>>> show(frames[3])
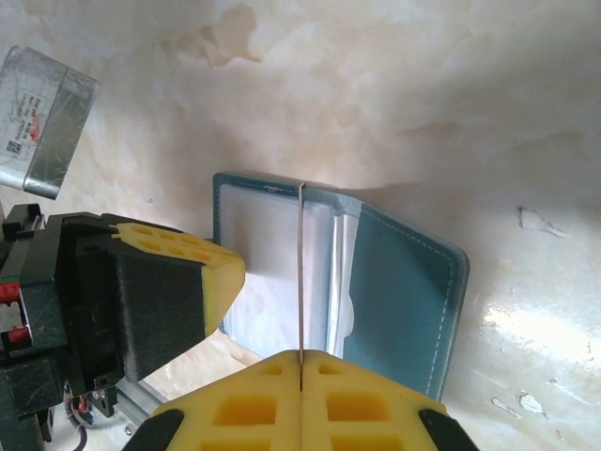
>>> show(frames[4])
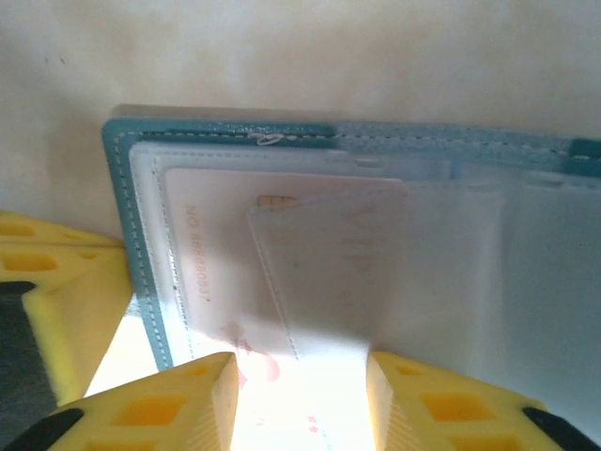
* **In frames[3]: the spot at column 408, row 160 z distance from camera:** 0.147 m
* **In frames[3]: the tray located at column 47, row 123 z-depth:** 0.114 m
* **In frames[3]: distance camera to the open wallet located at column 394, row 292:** 0.158 m
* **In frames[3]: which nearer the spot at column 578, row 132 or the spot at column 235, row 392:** The spot at column 235, row 392
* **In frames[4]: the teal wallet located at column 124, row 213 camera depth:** 0.097 m
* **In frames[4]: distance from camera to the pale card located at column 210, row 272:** 0.093 m
